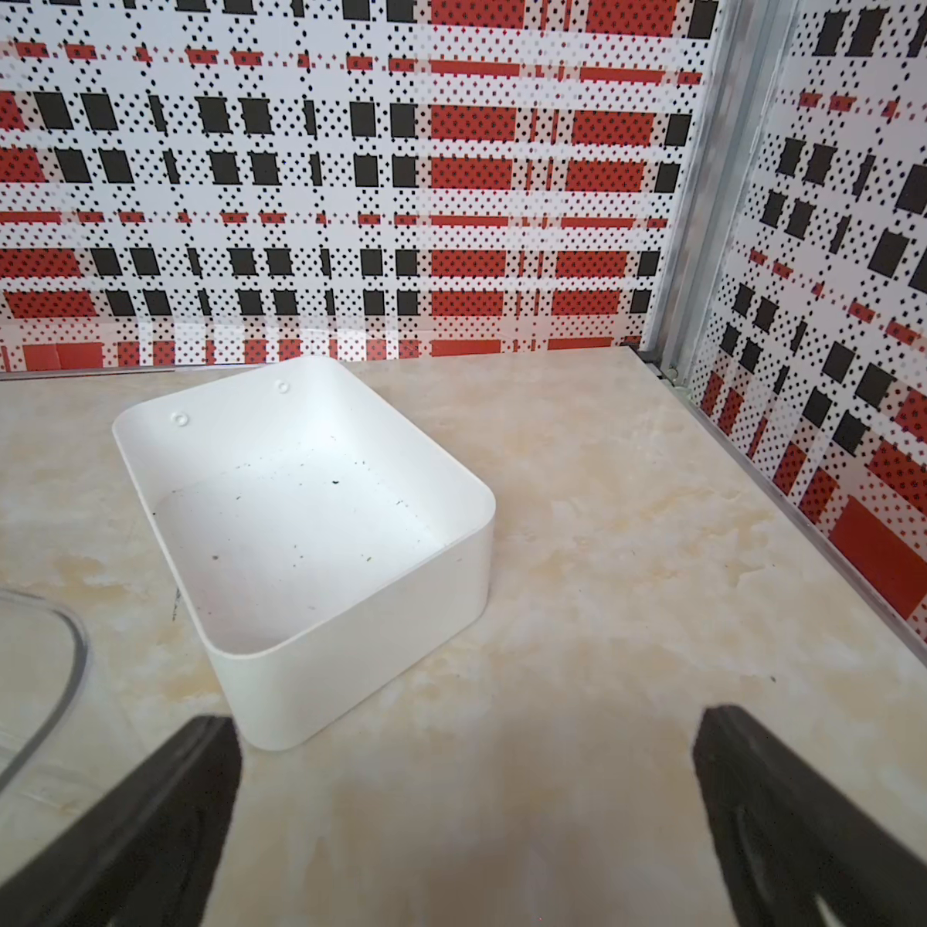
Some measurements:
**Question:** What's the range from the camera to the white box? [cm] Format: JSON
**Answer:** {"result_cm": 30.2}

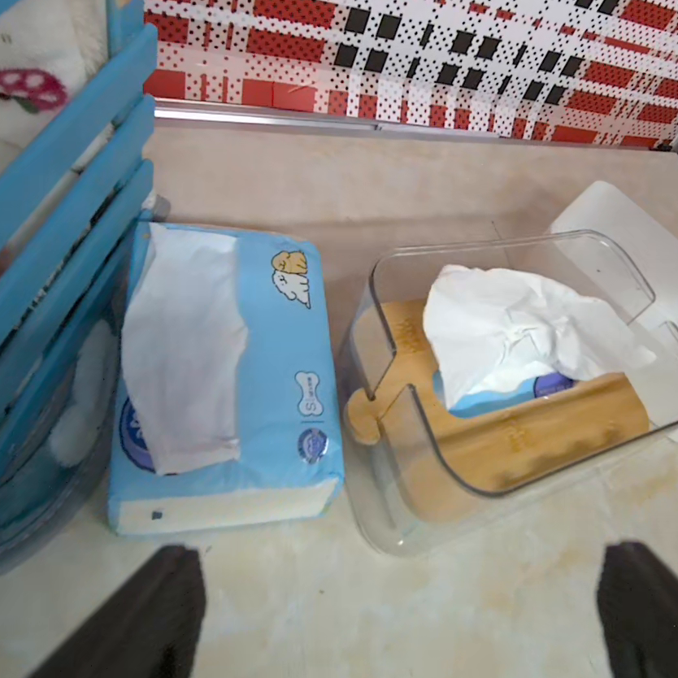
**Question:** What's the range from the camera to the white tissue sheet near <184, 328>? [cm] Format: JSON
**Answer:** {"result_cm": 25.7}

